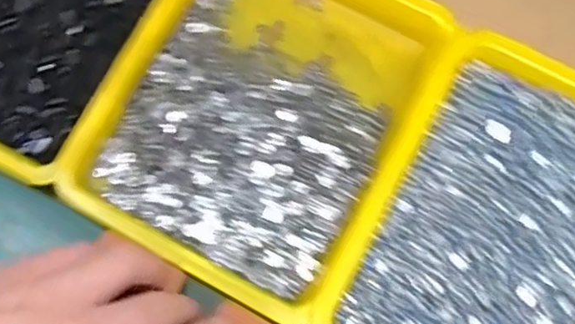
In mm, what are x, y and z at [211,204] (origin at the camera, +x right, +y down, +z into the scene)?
(-46, 25, 388)

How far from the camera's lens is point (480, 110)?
420 mm

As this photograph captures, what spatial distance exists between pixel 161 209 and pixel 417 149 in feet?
0.512

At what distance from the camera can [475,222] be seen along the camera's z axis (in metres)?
0.392

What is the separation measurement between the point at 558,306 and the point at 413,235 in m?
0.082

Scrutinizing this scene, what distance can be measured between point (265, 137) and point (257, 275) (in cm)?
8.4

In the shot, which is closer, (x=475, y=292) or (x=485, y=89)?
(x=475, y=292)

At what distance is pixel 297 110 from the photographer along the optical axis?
0.407m

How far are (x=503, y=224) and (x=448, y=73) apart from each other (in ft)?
0.313

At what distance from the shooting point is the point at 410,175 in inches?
15.79

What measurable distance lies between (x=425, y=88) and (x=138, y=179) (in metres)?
0.181

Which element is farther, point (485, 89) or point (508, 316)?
point (485, 89)

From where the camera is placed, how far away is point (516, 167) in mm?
408

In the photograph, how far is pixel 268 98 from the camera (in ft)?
1.339

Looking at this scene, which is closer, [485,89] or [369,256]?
[369,256]

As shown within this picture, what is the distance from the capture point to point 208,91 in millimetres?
405

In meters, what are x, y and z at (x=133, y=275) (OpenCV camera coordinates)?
(-0.075, 0.056, 0.308)

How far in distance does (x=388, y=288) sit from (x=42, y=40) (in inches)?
10.16

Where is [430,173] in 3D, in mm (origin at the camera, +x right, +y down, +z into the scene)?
(82, 7, 404)

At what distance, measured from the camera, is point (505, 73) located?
0.430m

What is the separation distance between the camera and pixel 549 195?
1.314 feet
